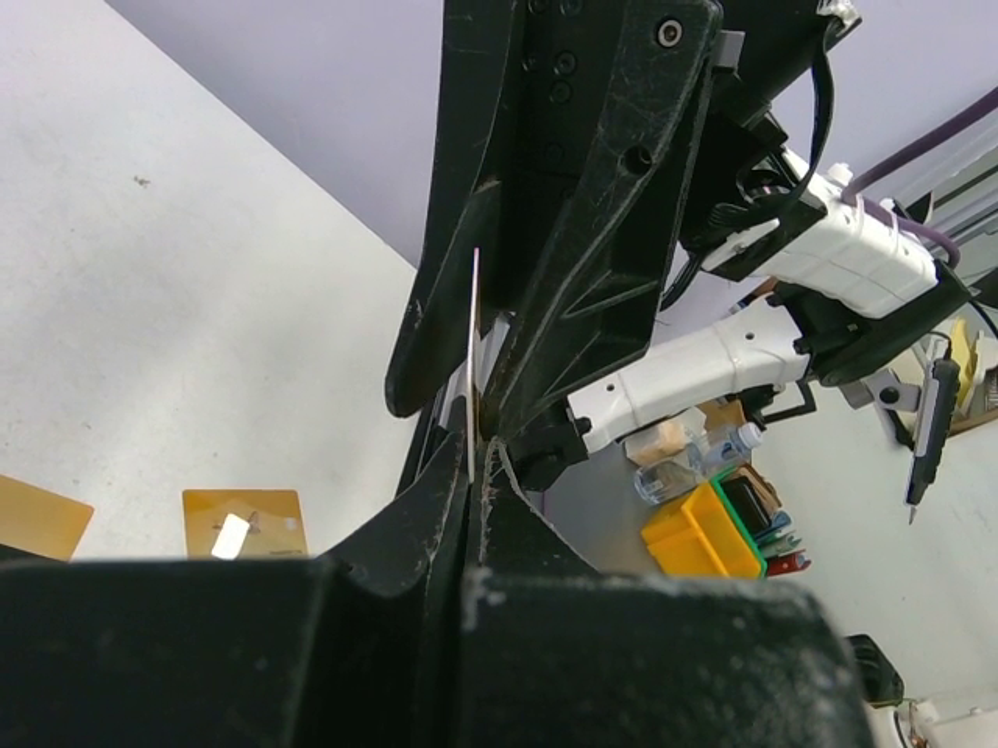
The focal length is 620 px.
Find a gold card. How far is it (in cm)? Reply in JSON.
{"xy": [230, 522], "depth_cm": 41.5}
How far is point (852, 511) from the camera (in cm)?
228.8
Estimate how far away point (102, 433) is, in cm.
38.4
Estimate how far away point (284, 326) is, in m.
0.546
